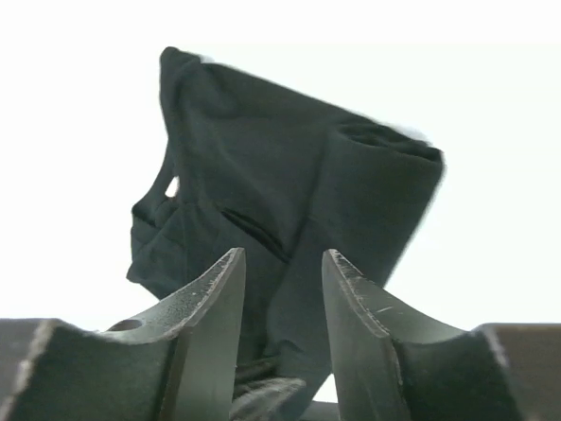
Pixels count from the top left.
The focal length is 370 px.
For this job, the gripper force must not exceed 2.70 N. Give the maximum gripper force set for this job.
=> 2.70 N
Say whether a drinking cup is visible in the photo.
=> No, no cup is visible.
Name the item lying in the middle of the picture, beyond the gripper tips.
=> A dark piece of cloth
Is point 554,360 less than 2 inches out from the lens? Yes or no?
=> yes
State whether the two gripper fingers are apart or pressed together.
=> The two gripper fingers are apart.
Which is closer to the camera if you compare the black t-shirt at pixel 291,176 and point 365,332? Use a full sentence.
=> Between the black t-shirt at pixel 291,176 and point 365,332, the one that comes first in depth is point 365,332.
Would you say point 516,22 lies more than 4.8 inches from where the camera is? Yes or no?
=> yes
